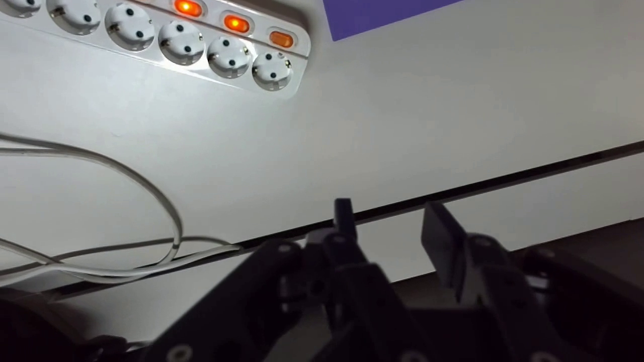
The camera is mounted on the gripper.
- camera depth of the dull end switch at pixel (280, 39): 347 mm
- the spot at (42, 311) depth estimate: 511 mm
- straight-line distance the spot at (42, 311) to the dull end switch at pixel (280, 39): 496 mm
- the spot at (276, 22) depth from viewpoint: 339 mm
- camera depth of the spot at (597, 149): 556 mm
